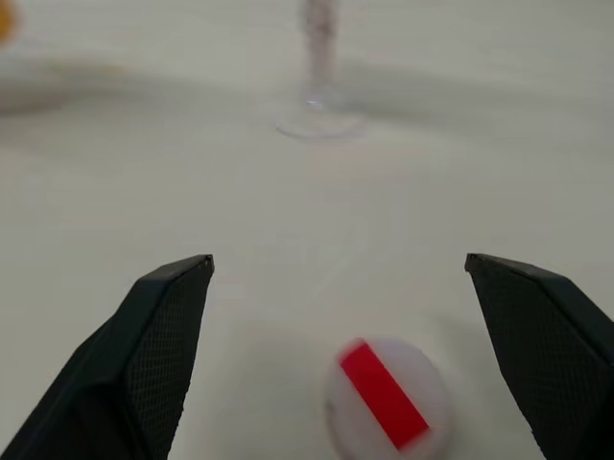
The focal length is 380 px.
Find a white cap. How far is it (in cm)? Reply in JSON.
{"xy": [386, 397], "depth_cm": 11.3}
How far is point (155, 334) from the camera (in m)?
0.07
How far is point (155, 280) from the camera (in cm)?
7.6
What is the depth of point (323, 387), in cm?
12.2
